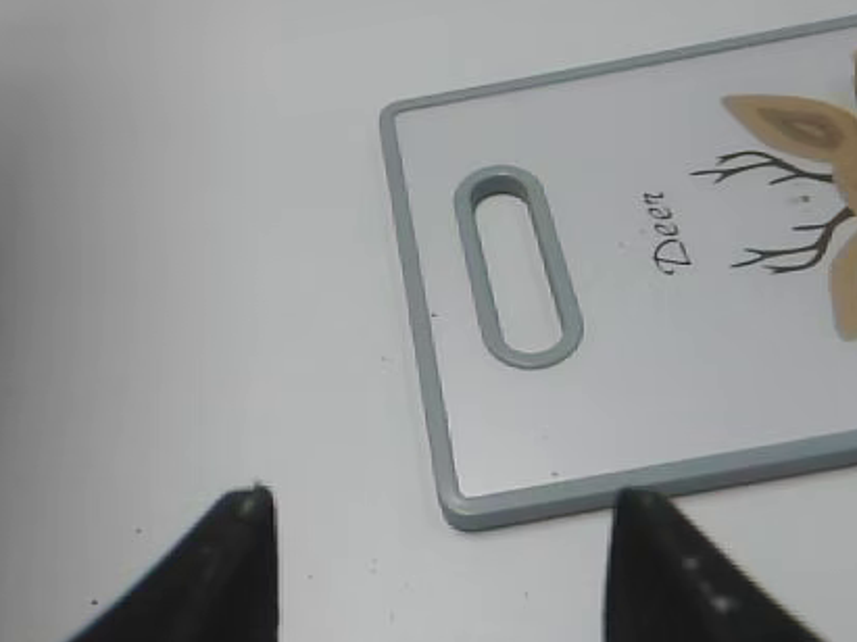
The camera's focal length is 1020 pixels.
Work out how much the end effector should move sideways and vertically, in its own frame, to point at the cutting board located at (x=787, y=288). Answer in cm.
right: 14.0, down: 6.7
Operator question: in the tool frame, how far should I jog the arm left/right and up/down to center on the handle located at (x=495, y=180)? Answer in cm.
right: 3.0, down: 4.2
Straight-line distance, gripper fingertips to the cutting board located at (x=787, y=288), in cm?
31.7
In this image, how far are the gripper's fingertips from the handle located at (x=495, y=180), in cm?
34.9
